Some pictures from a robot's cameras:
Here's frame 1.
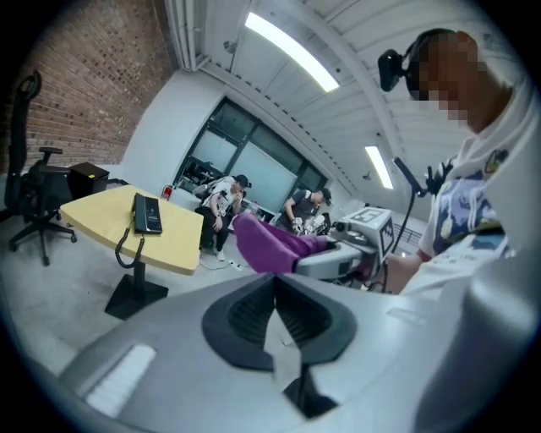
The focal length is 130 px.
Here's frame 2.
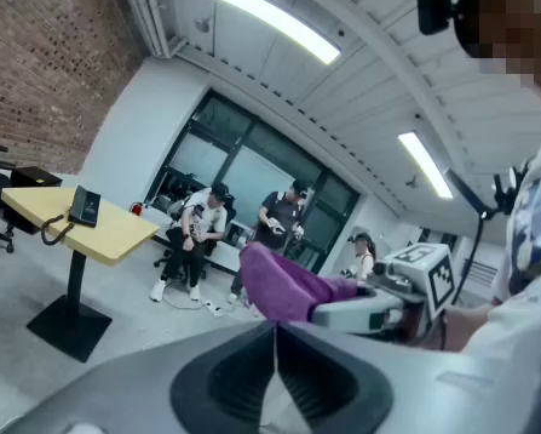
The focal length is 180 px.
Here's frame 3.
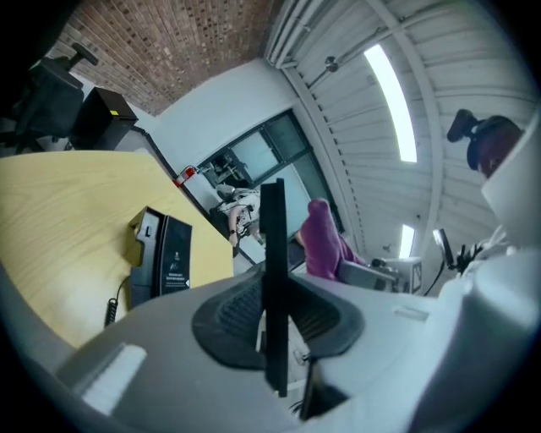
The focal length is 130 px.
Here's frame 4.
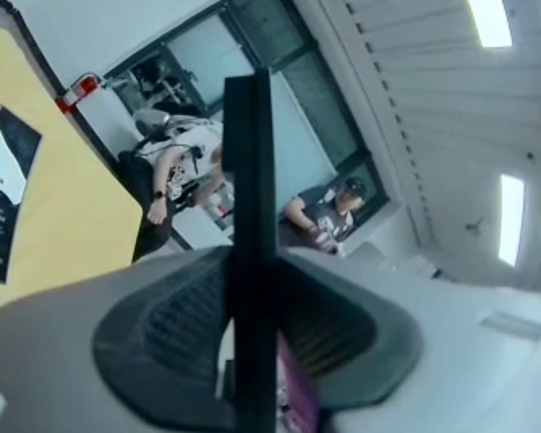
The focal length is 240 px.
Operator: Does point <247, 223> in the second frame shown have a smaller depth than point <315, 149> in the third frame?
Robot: No.
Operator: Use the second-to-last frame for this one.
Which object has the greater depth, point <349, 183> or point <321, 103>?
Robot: Point <349, 183>.
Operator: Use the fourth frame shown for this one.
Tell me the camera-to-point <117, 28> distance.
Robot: 1.36 metres.
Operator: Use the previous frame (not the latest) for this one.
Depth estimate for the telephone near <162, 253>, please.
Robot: 0.18 metres.
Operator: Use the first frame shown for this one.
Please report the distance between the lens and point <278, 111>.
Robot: 2.25 metres.
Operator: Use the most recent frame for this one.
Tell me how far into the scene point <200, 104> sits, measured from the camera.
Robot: 2.17 metres.
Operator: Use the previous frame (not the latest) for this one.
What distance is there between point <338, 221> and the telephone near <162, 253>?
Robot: 3.82 metres.
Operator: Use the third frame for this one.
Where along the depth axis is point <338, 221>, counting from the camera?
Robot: 3.36 metres.
